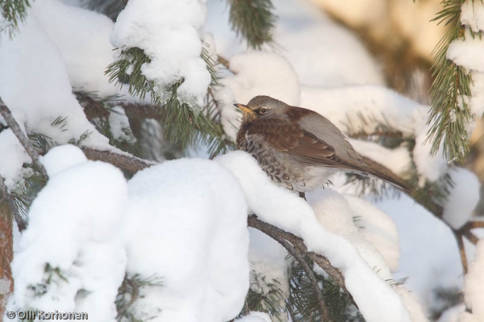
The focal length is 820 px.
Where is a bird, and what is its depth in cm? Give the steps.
Location: (298, 146)
Edge pixels: (234, 104), (406, 190)
Size in pixels = sqrt((406 - 234)**2 + (190 - 104)**2) = 192 px
Physical size ~ 24.9 cm
Distance = focal length * physical size / size in pixels = 820 * 24.9 / 192 = 106.3 cm
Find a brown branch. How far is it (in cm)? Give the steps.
Location: (302, 248)
Edge pixels: (249, 215), (357, 306)
Size in pixels = sqrt((357 - 249)**2 + (306 - 215)**2) = 141 px
Physical size ~ 14.5 cm
Distance = focal length * physical size / size in pixels = 820 * 14.5 / 141 = 84.3 cm
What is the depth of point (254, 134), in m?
1.070
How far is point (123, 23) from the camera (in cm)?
83.8
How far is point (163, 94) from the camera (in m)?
0.844
